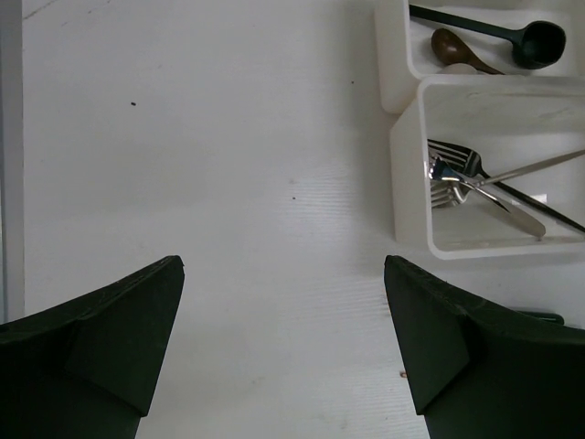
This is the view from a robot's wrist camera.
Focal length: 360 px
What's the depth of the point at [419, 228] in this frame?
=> 28.9 centimeters
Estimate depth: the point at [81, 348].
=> 7.9 centimeters
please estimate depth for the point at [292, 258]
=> 34.9 centimeters
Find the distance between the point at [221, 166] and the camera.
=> 34.9 centimeters
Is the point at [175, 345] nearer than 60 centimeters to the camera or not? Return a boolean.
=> true
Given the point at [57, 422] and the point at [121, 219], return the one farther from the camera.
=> the point at [121, 219]
